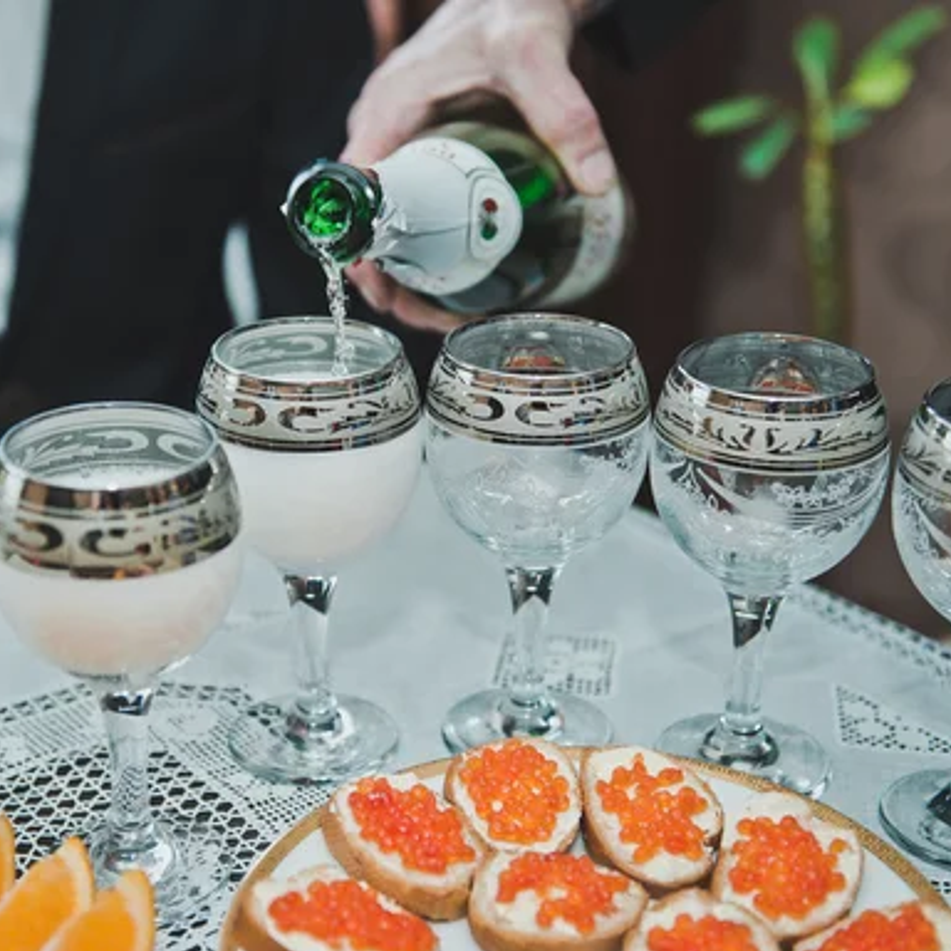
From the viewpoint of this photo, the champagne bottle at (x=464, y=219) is 0.831 m away.
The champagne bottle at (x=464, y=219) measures 0.072 m across.
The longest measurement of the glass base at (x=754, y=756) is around 0.059 m.
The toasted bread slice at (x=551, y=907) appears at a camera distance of 0.652 m.
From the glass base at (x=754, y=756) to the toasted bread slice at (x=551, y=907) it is 0.160 m.
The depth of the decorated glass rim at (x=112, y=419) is 0.701 m.
